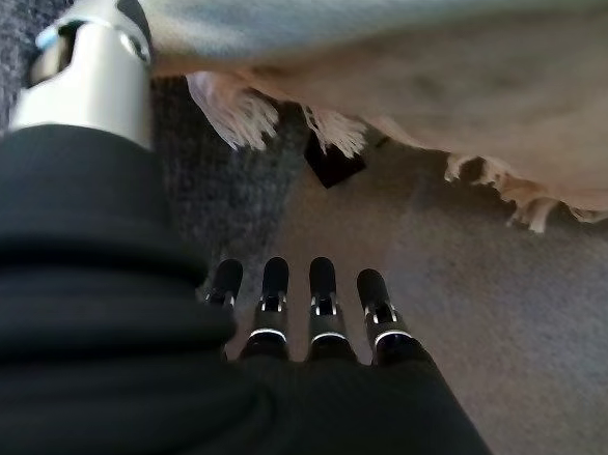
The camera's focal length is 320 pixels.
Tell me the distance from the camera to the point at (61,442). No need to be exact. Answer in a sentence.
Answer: It's 39 mm away.
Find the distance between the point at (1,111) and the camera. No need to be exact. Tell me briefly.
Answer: Roughly 125 mm.
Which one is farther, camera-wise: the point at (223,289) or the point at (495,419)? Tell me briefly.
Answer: The point at (495,419).
